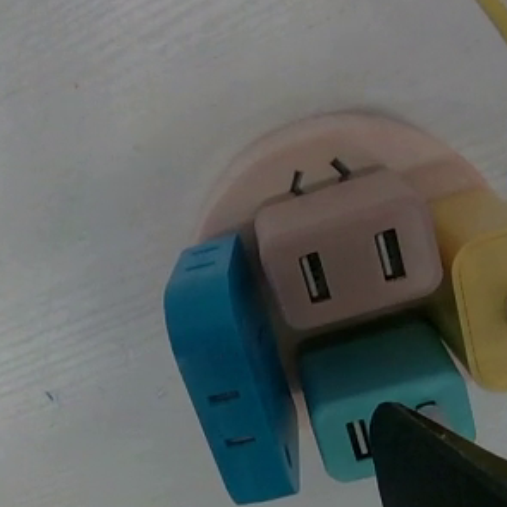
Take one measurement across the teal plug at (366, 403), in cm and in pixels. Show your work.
Actual size ≈ 3.9 cm
Edges: (312, 422), (459, 373)
Size in the image = √((459 − 312)² + (422 − 373)²) = 155 px
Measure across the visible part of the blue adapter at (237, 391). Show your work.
Actual size ≈ 6.9 cm
Edges: (192, 248), (272, 498)
Size in the image = √((272 − 192)² + (498 − 248)²) = 262 px
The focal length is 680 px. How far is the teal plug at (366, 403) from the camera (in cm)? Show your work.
Distance = focal length × actual size ÷ size in the image = 680 × 3.9 ÷ 155 = 17.1 cm
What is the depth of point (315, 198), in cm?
17.5
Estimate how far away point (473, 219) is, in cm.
16.6
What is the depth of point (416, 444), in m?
0.121
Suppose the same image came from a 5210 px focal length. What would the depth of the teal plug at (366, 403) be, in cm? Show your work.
Distance = focal length × actual size ÷ size in the image = 5210 × 3.9 ÷ 155 = 131.1 cm
